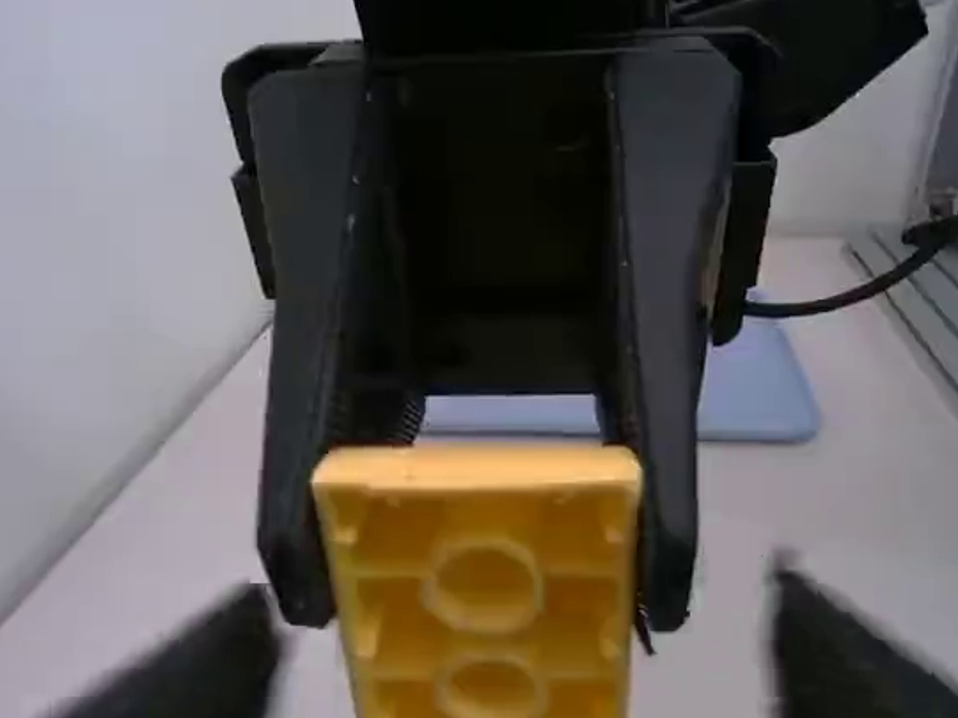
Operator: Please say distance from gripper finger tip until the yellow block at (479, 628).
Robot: 0.026 m
